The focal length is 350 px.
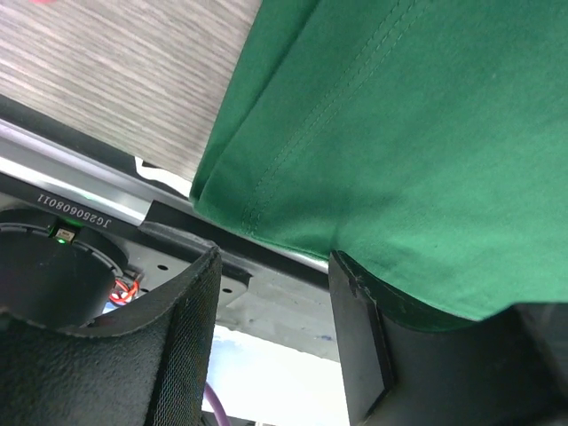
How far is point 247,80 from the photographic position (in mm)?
106

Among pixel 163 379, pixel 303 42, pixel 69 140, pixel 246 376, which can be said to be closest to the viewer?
pixel 163 379

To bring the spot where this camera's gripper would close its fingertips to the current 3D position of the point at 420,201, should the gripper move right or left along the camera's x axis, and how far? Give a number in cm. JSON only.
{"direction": "right", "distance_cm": 5.8}

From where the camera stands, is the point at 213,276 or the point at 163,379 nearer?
the point at 163,379

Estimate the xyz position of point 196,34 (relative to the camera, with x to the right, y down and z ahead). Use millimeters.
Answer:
(-25, -52, 99)

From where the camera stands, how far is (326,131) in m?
0.119

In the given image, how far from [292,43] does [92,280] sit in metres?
0.147

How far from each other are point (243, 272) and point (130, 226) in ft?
0.227

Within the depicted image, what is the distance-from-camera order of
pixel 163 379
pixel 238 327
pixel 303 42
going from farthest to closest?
pixel 238 327 → pixel 303 42 → pixel 163 379

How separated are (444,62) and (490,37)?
1.2 centimetres

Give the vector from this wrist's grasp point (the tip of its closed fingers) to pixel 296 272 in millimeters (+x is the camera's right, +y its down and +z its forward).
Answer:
(11, 16, 61)

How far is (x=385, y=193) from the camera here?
13.9cm

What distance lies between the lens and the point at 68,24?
10.0cm

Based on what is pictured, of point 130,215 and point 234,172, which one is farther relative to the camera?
point 130,215

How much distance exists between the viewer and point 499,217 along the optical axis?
143 mm

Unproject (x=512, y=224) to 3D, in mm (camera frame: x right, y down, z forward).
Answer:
(96, 4, 146)

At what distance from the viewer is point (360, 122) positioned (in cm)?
11.4

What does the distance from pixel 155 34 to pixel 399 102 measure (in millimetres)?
75

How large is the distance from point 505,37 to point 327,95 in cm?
4.8

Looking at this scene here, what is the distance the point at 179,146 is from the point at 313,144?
52mm

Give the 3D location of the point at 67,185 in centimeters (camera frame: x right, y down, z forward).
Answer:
(-10.3, -1.4, 16.3)

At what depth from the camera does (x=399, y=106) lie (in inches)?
4.25

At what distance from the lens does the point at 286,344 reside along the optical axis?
0.968 feet

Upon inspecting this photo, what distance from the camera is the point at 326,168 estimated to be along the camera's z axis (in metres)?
0.131

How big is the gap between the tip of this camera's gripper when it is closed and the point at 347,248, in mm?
36

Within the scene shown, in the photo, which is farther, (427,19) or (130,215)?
(130,215)

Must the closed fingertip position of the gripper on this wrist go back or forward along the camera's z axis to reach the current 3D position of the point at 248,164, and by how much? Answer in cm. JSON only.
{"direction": "back", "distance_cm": 1.8}
